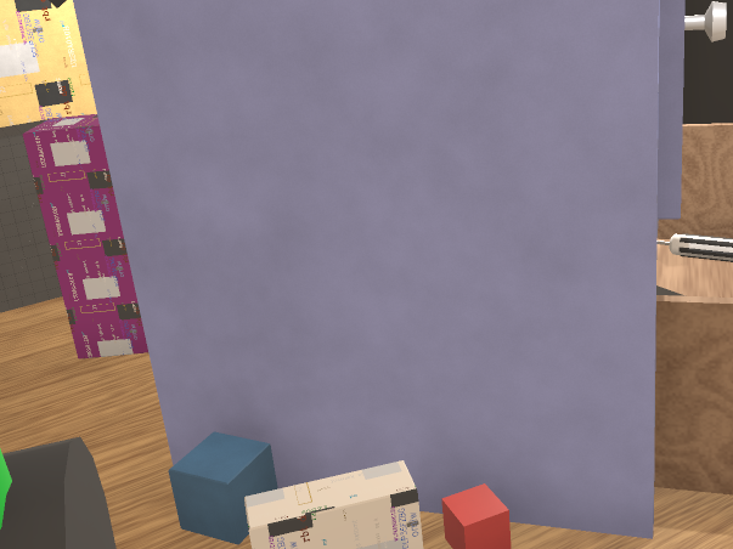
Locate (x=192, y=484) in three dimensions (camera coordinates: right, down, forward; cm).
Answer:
(-10.4, 12.6, 52.1)

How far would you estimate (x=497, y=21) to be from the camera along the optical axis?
15.83 inches

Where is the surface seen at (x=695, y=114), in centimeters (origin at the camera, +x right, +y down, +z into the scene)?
(36.5, -17.7, 92.4)

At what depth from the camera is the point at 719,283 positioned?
746mm

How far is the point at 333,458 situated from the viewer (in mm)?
539

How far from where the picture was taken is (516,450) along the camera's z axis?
0.492m

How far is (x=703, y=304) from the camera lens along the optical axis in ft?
1.473

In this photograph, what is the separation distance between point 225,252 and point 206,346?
69 mm

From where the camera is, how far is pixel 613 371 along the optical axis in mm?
453

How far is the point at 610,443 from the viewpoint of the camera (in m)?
0.470

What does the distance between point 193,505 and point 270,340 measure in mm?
111

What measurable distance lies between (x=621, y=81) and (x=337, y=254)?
18.1 cm

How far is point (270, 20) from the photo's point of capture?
44.1cm

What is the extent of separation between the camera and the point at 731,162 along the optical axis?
80.9cm

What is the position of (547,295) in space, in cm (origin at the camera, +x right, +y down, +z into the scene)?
(9.6, 1.1, 44.8)
